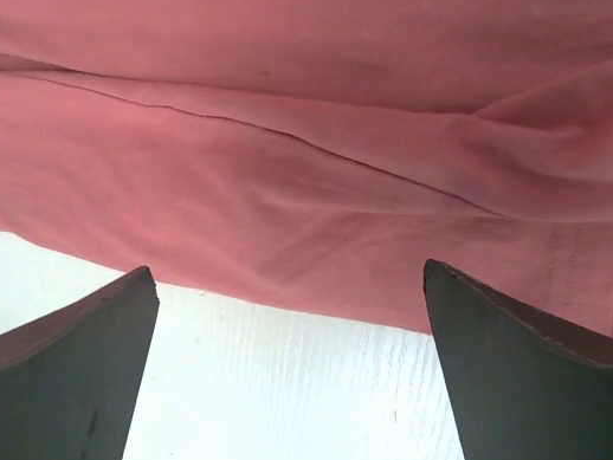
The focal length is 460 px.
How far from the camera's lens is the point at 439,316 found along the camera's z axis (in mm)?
136

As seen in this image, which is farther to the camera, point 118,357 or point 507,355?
point 118,357

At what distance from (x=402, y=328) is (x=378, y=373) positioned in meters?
0.032

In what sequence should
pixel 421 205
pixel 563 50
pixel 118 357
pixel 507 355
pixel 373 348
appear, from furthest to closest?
pixel 373 348, pixel 421 205, pixel 563 50, pixel 118 357, pixel 507 355

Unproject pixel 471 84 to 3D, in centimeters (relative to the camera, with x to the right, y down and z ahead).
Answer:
(5.9, -5.2, 16.2)

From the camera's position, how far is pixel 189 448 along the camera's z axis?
305 mm

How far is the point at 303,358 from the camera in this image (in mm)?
241

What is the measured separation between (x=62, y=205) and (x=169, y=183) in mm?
80

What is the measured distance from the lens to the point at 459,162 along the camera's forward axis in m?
0.171

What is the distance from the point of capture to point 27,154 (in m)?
0.253

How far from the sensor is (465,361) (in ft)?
0.379

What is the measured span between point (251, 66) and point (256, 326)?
0.436 ft

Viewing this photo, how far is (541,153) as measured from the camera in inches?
6.17

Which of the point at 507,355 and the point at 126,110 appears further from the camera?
the point at 126,110

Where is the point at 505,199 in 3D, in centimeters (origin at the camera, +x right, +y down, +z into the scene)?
(7.3, -1.1, 16.9)

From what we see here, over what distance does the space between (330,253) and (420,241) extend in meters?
0.040

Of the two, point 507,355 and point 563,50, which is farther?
point 563,50

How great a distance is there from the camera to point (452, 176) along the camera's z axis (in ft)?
0.570

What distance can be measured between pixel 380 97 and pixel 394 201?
0.137 feet

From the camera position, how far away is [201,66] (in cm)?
19.5

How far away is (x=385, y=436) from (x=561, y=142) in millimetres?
168

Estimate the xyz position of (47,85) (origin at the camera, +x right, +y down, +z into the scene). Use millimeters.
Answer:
(-136, -76, 233)

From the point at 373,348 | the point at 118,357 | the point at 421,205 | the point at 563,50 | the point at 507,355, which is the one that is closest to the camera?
the point at 507,355
